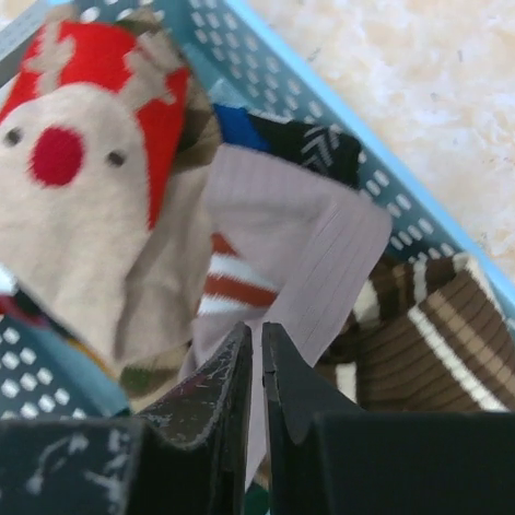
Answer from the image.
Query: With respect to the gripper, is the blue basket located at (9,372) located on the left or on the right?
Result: Left
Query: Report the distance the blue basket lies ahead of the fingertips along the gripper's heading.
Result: Around 31 mm
